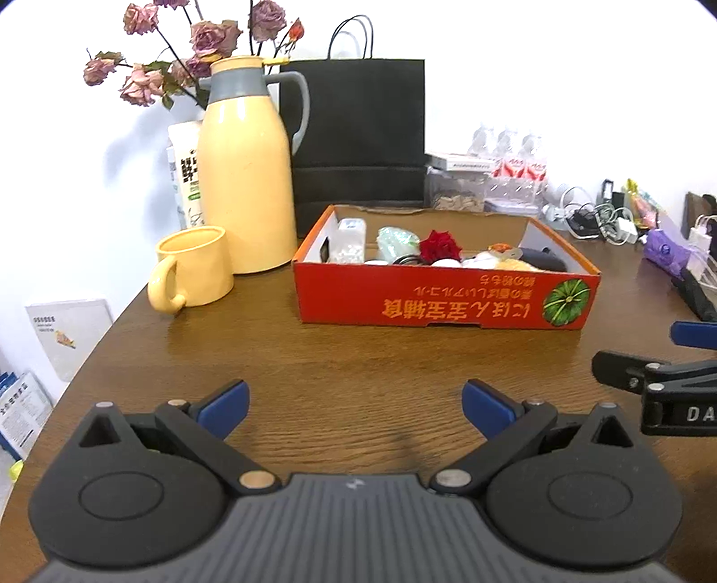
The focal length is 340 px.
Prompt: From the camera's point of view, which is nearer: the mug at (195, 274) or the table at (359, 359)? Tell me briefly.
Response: The table, I think.

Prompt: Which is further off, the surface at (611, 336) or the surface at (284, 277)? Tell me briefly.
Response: The surface at (284, 277) lies farther out.

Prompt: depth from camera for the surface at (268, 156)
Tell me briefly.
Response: It's about 410 millimeters away.

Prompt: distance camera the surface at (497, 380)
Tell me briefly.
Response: It's about 265 millimeters away.

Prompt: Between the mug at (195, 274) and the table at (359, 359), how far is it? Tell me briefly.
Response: Around 222 millimeters, point to point.

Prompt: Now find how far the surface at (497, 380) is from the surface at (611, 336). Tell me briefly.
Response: Around 185 millimeters.

